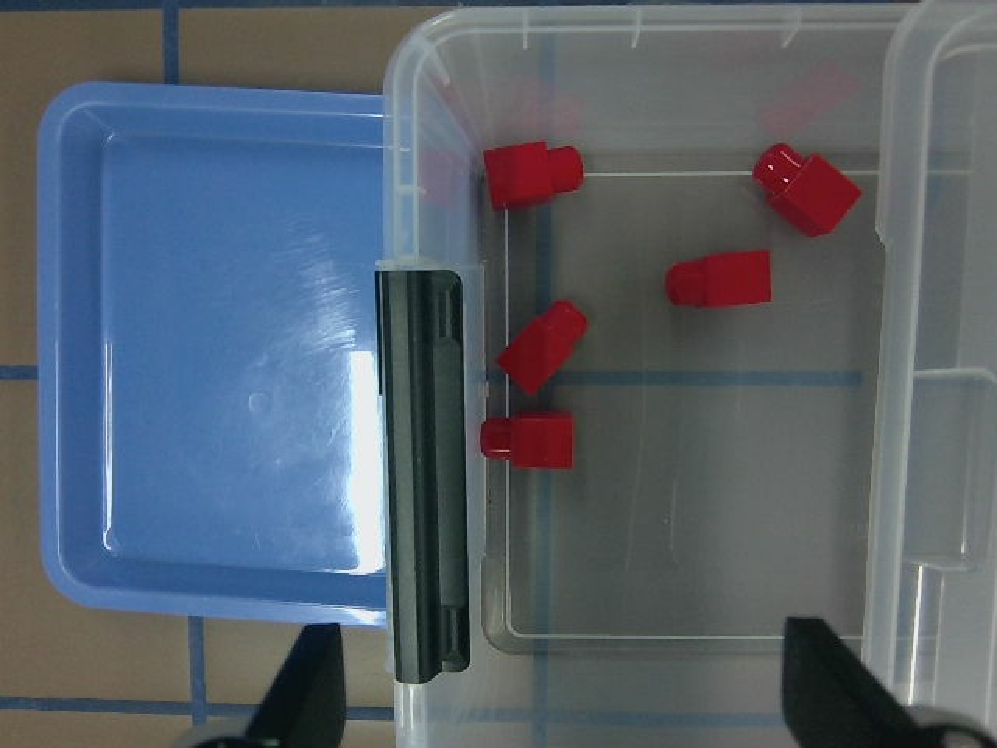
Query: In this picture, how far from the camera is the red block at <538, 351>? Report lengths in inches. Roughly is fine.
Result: 17in
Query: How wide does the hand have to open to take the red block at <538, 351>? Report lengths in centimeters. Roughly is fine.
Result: 3cm
